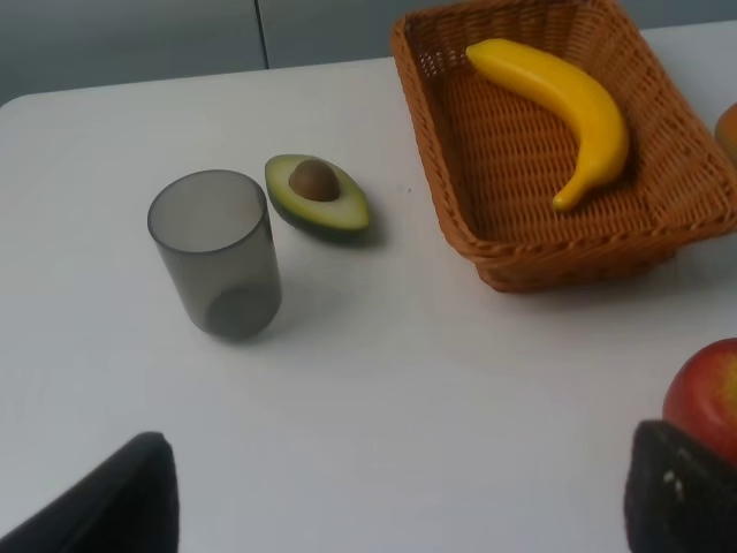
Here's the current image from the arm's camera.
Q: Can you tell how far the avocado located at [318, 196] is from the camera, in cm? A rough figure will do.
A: 51cm.
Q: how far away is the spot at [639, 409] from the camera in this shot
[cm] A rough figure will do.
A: 43cm.
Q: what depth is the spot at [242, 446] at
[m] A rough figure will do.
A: 0.42m.
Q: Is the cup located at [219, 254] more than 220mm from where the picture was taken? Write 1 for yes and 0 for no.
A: 1
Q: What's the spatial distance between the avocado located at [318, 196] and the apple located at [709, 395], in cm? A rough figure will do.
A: 28cm.
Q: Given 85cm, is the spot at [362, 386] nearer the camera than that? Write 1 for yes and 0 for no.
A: 1
